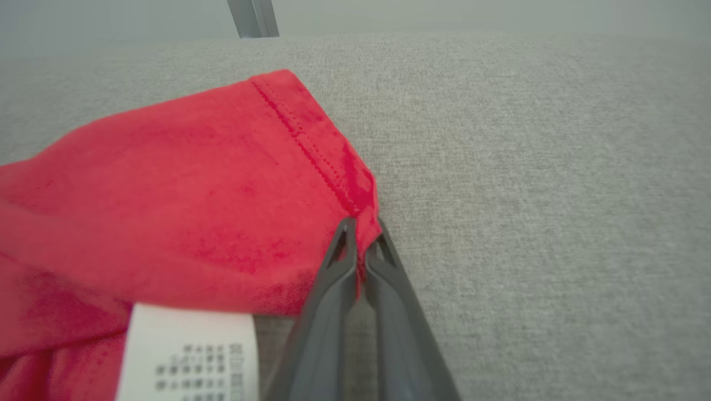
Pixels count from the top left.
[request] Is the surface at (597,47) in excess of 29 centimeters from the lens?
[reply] No.
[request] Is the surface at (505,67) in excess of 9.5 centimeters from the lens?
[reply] Yes.
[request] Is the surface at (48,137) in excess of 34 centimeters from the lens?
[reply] No.
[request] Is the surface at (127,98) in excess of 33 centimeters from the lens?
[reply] No.
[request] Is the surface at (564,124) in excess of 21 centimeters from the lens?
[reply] No.
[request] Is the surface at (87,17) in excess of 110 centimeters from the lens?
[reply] No.
